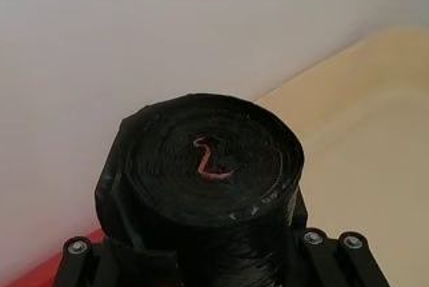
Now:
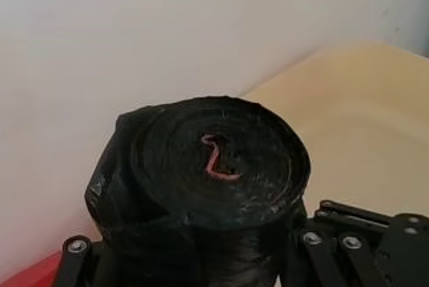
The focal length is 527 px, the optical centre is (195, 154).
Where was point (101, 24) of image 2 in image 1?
[164, 6]
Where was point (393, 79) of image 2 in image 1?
out of view
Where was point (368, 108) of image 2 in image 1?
[411, 96]
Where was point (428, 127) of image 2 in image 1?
out of view
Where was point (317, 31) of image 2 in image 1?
[363, 18]
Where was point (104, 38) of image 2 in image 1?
[166, 19]
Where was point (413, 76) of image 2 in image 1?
out of view
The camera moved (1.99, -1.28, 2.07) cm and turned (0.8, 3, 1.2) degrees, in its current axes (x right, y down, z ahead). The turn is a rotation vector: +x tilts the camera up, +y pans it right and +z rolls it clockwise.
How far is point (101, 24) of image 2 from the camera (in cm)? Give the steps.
Match in image 1: (164, 6)
Lens distortion: small
Corrected for the turn = (164, 6) rotated by (-0.8, -3, -1.2) degrees = (133, 14)
Parallax in x = 133 - 101 = 32 px
Pixels from centre = 133 - 195 = -62 px
Depth = (focal length × move right - pixels from centre × move ahead) / parallax = (527 × 1.99 - (-62) × 2.07) / 32 = (1048.73 - (-128.34)) / 32 = 1177.07 / 32 = 36.8 cm
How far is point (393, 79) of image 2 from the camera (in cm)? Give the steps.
Match in image 1: out of view, so can't triangulate
Estimated depth ≈ 60.1 cm
